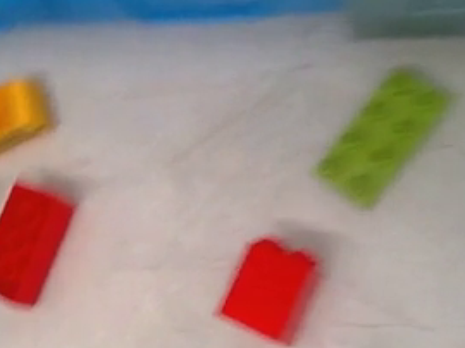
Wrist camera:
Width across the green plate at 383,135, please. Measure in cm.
3.4cm
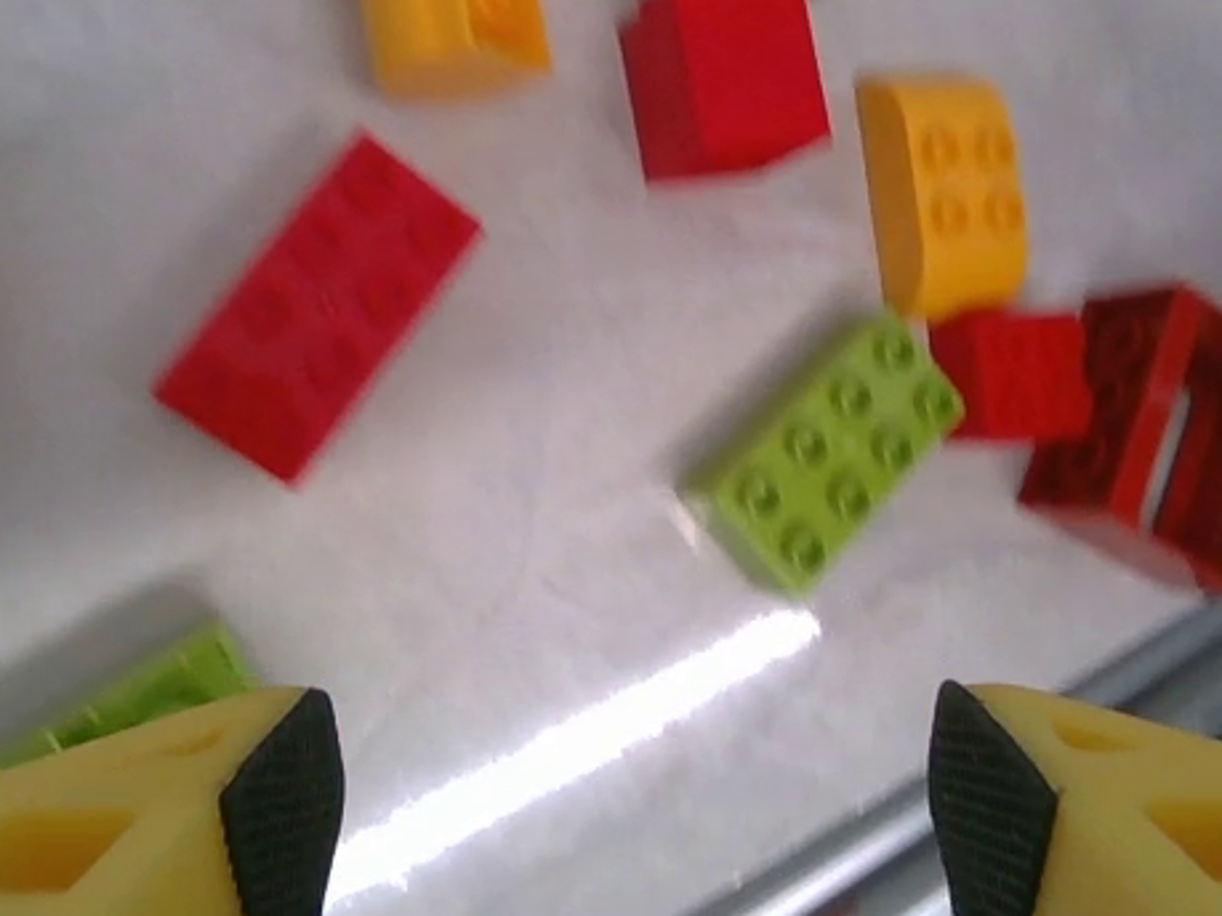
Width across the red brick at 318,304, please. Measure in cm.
3.0cm
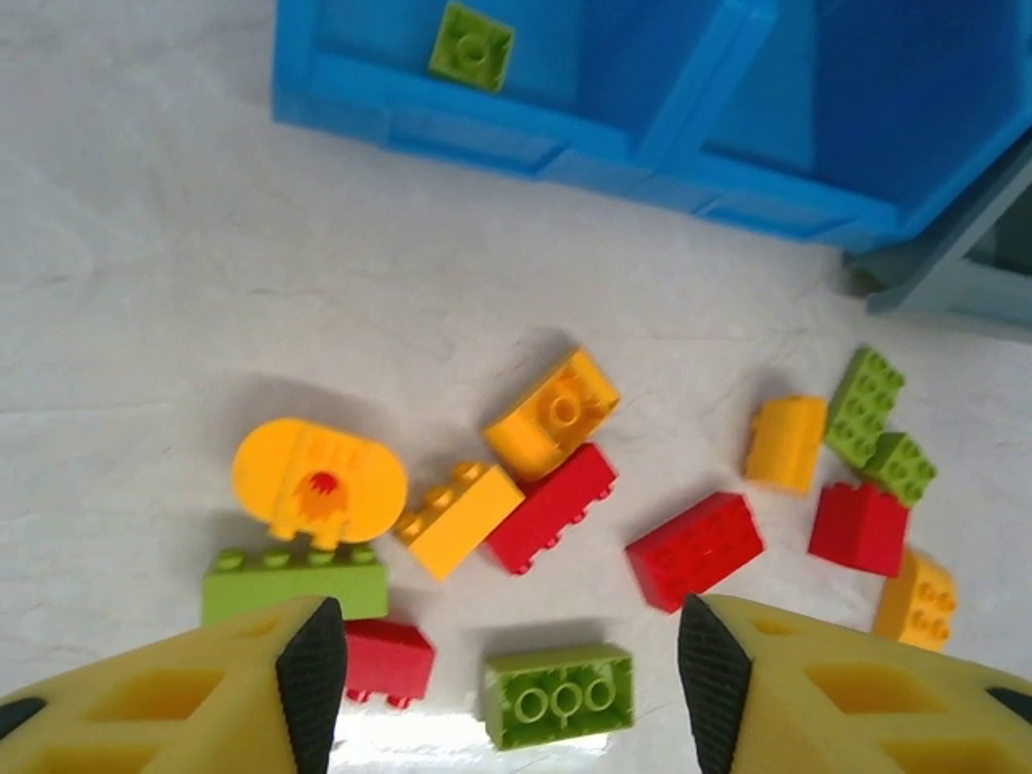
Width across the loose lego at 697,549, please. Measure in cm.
3.6cm
